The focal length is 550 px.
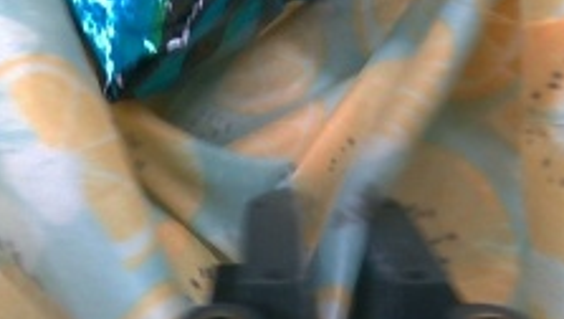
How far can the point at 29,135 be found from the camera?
0.316 ft

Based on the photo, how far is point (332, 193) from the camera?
3.68 inches

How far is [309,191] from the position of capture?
3.80 inches

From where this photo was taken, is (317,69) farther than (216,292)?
Yes

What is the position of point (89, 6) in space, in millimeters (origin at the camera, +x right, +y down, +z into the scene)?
(-42, -33, 121)

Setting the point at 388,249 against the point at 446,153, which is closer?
the point at 388,249

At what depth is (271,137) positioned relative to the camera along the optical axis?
0.151m

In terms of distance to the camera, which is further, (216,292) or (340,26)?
(340,26)

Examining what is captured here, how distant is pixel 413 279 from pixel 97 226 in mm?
47

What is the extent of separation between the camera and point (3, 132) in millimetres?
96

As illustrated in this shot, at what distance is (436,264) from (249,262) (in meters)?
0.027

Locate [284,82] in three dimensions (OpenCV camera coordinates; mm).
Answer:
(1, -21, 157)

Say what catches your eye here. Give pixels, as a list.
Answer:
- cloth bag (443, 137)

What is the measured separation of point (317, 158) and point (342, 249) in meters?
0.018

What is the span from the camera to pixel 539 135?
87mm

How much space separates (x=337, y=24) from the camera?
15.8 centimetres

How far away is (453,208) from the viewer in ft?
0.444

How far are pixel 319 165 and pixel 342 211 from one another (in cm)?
1.0
